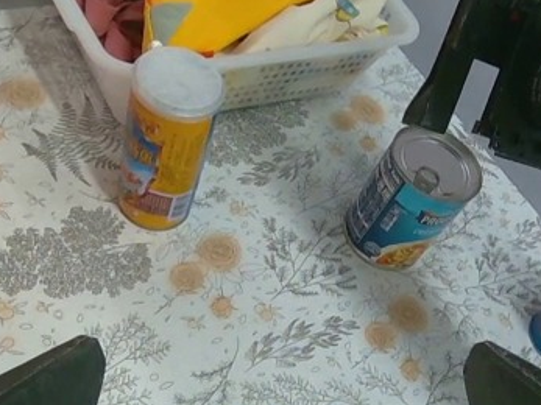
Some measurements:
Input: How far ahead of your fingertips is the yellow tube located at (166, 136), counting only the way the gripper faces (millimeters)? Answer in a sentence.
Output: To be level with the yellow tube located at (166, 136), the gripper must still advance 270 mm.
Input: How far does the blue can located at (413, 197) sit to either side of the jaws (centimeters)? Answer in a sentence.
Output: The left-right offset of the blue can located at (413, 197) with respect to the end effector is 10.4 cm to the right.
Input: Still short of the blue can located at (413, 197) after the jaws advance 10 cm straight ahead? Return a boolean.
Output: true
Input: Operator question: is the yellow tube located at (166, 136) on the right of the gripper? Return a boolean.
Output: false
